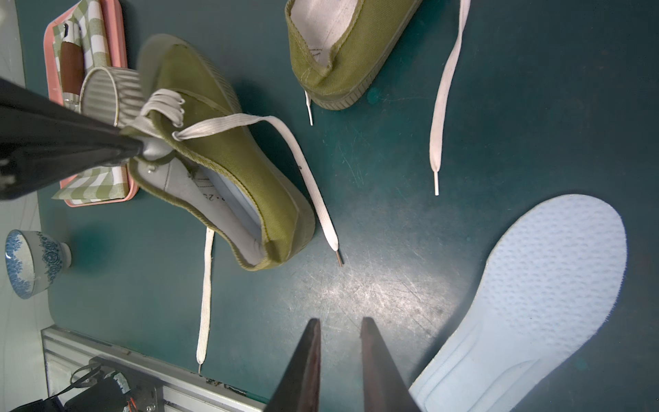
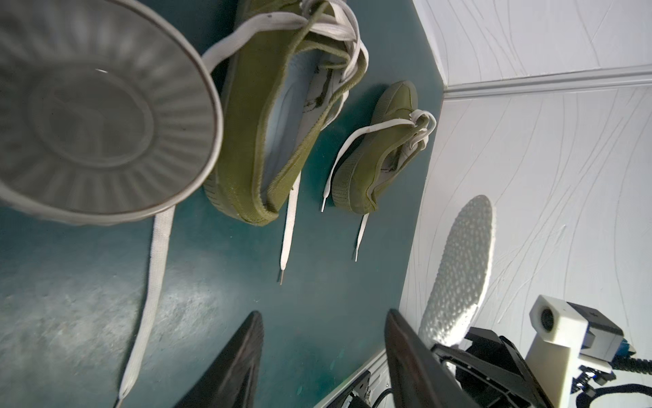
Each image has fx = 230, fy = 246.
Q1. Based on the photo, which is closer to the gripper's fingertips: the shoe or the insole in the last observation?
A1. the insole

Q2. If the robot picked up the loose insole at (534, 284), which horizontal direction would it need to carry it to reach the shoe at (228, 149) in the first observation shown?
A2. left

